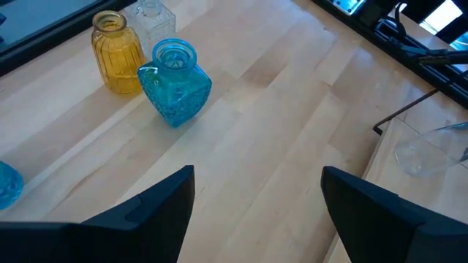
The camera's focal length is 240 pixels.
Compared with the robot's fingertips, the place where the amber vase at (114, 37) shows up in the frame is higher.
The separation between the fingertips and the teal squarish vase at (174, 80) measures 19.4 centimeters.
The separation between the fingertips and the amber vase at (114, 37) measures 26.5 centimeters.
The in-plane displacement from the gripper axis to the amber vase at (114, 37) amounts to 15.5 centimeters left and 6.8 centimeters up.
